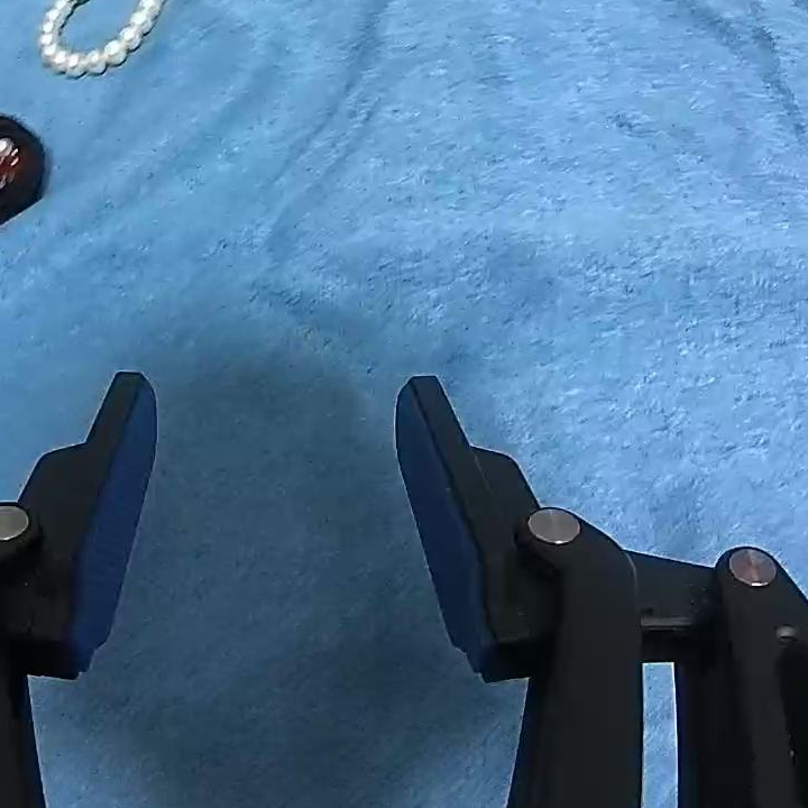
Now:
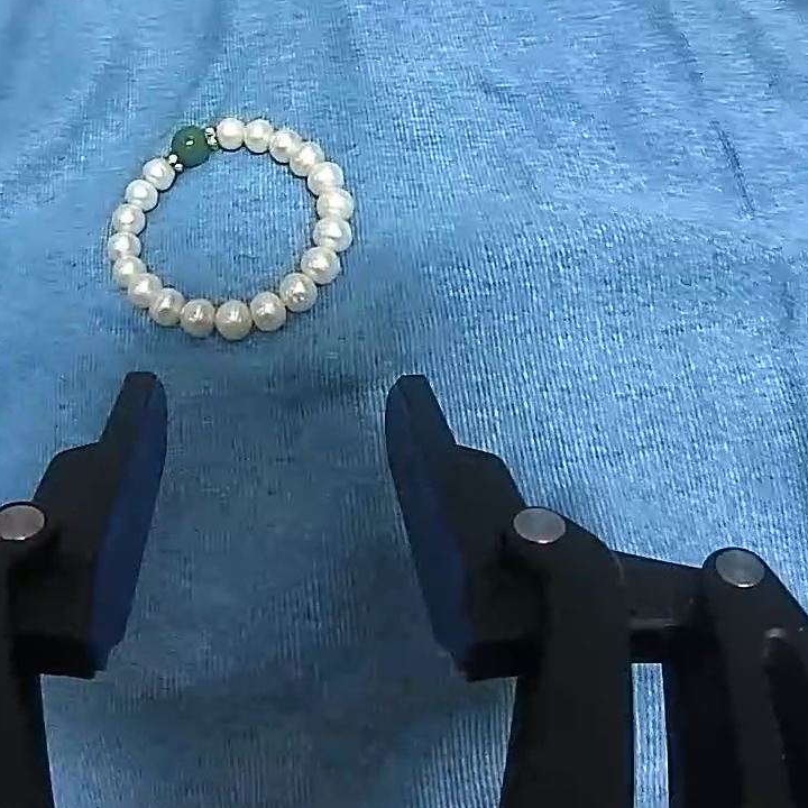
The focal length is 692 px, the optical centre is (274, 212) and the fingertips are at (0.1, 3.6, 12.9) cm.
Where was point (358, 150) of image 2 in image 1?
[505, 165]
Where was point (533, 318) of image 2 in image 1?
[663, 324]
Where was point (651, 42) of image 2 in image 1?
[763, 93]
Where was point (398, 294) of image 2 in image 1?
[548, 291]
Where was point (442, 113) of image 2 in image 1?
[581, 141]
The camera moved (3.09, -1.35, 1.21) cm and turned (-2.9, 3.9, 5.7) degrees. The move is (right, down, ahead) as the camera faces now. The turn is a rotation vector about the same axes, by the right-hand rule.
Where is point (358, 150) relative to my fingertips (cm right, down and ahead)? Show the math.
Match in image 1: (505, 165)
Lens distortion: too large to triangulate
Depth: about 19.2 cm
Right of the camera = (x - centre x) * depth / focal length = (358 - 274) * 19.2 / 692 = 2.3 cm
Down from the camera = (y - centre y) * depth / focal length = (150 - 212) * 19.2 / 692 = -1.7 cm
From the fingertips = (right, down, depth) - fingertips = (2.3, -1.7, 19.2) - (0.1, 3.6, 12.9) = (2.2, -5.3, 6.3) cm
Would closing now pinch that exact spot? no
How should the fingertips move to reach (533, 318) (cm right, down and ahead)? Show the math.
Match in image 1: (663, 324)
Lens distortion: too large to triangulate
Depth: about 15.3 cm
Right of the camera: about 6.1 cm
Down from the camera: about 2.5 cm
From the fingertips = (right, down, depth) - fingertips = (6.1, 2.5, 15.3) - (0.1, 3.6, 12.9) = (6.0, -1.1, 2.4) cm
Would closing now pinch that exact spot? no
